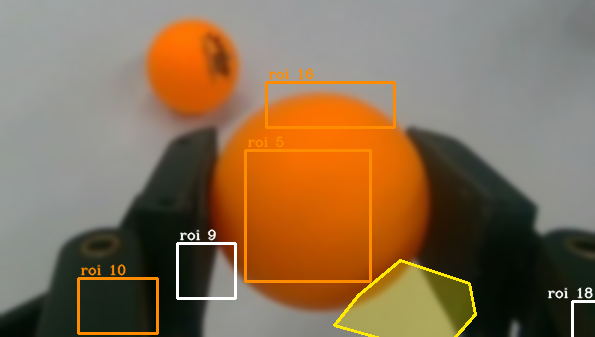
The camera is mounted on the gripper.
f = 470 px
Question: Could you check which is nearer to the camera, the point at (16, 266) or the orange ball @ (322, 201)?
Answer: orange ball @ (322, 201)

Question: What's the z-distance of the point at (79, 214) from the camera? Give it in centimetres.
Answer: 18.6

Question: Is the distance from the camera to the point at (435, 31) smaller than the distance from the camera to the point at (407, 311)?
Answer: no

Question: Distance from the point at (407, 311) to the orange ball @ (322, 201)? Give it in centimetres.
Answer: 12.6

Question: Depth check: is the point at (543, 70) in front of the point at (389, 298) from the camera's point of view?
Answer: no

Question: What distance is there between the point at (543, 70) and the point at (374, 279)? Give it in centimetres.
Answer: 22.8

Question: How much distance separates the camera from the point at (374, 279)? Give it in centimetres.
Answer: 8.4

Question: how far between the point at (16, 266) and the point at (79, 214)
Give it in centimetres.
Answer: 3.0

